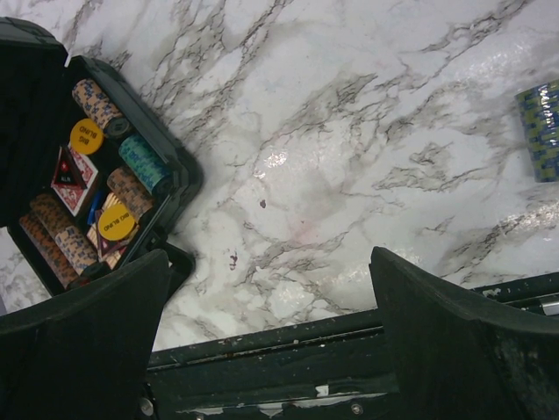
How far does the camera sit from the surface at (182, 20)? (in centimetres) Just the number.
38.9
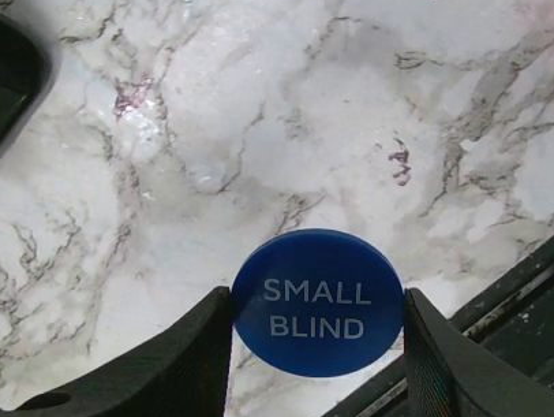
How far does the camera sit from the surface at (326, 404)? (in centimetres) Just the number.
34.4
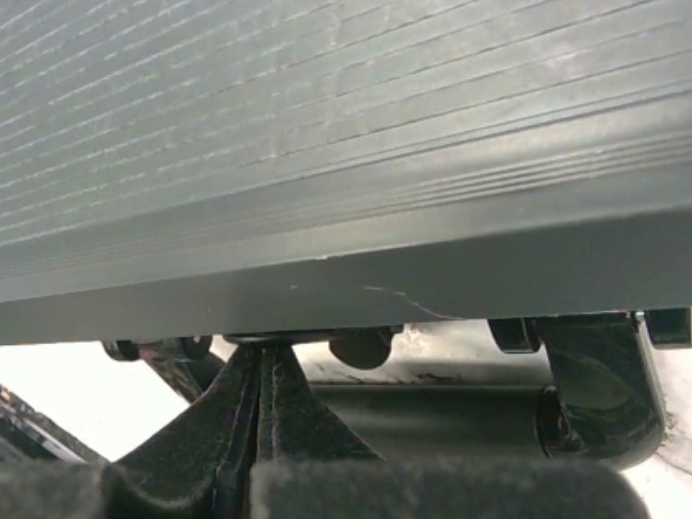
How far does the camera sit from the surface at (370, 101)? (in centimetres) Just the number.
6.8
